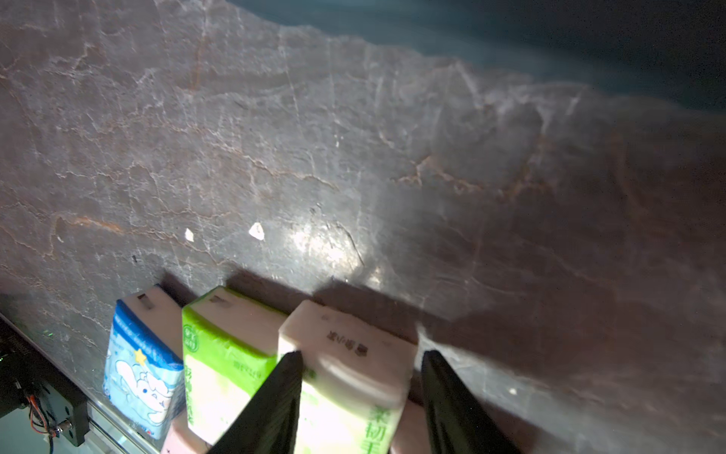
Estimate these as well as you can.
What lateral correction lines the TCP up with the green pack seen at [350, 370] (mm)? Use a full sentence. Seen from the wrist camera, the green pack seen at [350, 370] is offset from the fingertips by 3 mm to the left.
